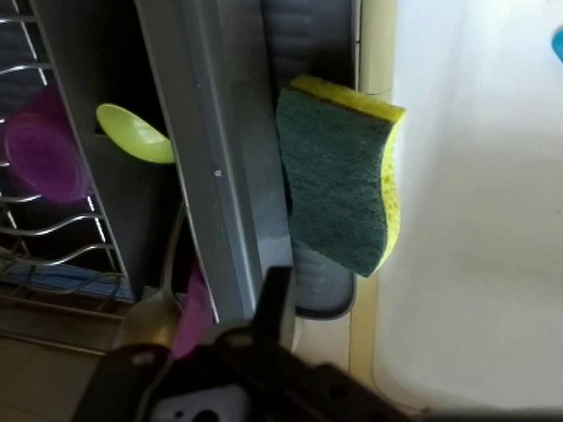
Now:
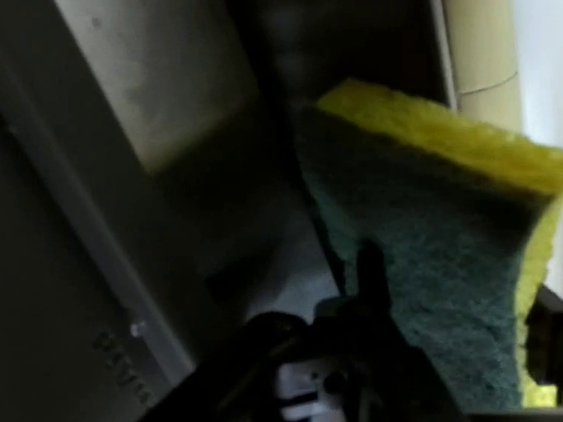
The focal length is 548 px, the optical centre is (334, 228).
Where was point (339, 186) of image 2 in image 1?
[301, 128]
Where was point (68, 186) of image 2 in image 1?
[213, 107]
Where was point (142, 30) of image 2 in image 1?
[239, 47]
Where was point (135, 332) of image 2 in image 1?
[217, 174]
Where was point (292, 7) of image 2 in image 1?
[292, 40]
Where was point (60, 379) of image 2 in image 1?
[200, 180]
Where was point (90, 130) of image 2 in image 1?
[224, 88]
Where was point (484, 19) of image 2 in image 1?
[378, 59]
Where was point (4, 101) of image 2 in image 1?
[203, 73]
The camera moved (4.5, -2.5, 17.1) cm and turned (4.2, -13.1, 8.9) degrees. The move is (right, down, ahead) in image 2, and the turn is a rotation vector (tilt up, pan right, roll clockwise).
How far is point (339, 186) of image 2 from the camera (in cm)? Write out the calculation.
In image 1: (301, 128)
Lens distortion: small
Corrected for the turn = (301, 128) rotated by (-4.2, 13.1, -8.9) degrees = (414, 165)
Shift in x = 414 − 339 = 75 px
Pixels from centre = 414 − 334 = 80 px
Depth = (focal length × move right − pixels from centre × move ahead) / shift = (548 × 4.5 − 80 × 17.1) / 75 = (2466 − 1368) / 75 = 1098 / 75 = 14.6 cm
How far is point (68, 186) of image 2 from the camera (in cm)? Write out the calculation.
In image 1: (213, 107)
Lens distortion: small
Corrected for the turn = (213, 107) rotated by (-4.2, 13.1, -8.9) degrees = (327, 161)
Shift in x = 327 − 68 = 259 px
Pixels from centre = 327 − 334 = -7 px
Depth = (focal length × move right − pixels from centre × move ahead) / shift = (548 × 4.5 − (-7) × 17.1) / 259 = (2466 − (-119.7)) / 259 = 2585.7 / 259 = 10.0 cm
